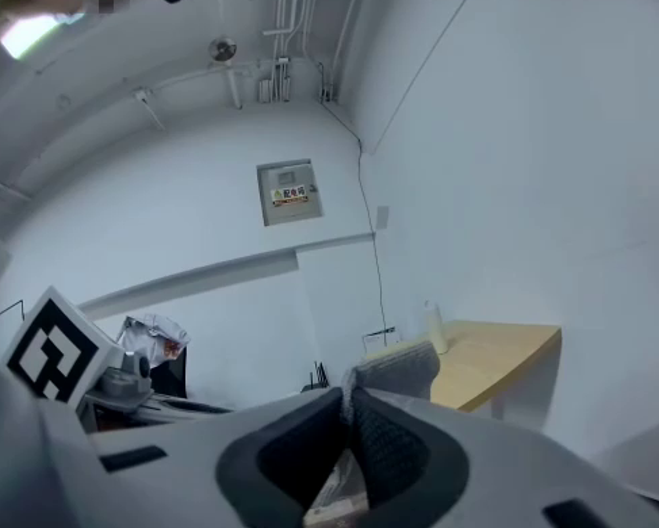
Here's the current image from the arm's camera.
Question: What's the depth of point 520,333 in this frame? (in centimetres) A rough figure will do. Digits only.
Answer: 54

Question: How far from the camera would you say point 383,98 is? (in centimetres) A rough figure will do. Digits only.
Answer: 124

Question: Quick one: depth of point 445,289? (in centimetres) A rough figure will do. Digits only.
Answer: 107

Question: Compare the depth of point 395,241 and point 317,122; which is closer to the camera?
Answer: point 395,241

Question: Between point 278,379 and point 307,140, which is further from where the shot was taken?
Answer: point 307,140

